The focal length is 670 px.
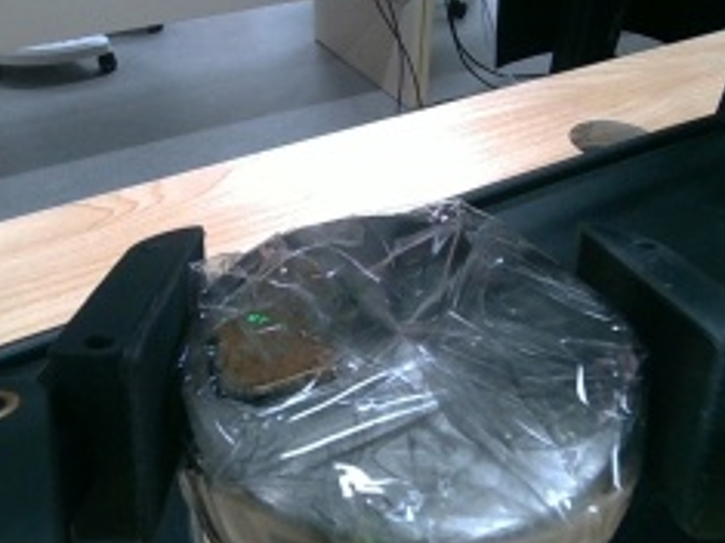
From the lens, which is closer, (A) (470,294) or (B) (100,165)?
(A) (470,294)

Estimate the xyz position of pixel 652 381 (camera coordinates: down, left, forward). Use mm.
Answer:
(13, -35, 83)

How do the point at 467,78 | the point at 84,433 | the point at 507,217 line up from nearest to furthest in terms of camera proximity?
1. the point at 84,433
2. the point at 507,217
3. the point at 467,78

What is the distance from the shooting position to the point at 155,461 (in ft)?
0.24

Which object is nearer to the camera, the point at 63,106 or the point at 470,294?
the point at 470,294

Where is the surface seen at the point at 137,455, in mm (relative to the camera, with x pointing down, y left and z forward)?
(19, 24, 70)

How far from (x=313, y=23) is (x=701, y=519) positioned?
2.26m

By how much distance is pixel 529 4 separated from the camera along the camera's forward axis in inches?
54.88

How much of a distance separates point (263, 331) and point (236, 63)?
211.4 cm

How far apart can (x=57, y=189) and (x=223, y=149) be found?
0.40 metres

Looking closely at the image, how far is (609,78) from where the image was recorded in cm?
44.0

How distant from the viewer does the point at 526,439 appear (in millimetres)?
63

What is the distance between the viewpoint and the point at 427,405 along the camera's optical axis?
65 mm

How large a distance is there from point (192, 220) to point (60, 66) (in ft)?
6.57

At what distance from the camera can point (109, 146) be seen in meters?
1.62

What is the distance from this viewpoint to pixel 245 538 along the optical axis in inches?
2.45

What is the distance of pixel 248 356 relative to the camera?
0.228 ft

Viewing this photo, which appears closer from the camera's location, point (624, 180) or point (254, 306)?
point (254, 306)

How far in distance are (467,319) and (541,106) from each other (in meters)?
0.36

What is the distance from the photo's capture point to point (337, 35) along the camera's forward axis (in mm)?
2031

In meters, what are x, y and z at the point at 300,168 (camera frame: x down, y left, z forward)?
(-0.054, 0.032, 0.342)

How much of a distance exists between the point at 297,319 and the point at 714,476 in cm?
4.8

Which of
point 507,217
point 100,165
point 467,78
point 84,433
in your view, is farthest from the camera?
point 467,78
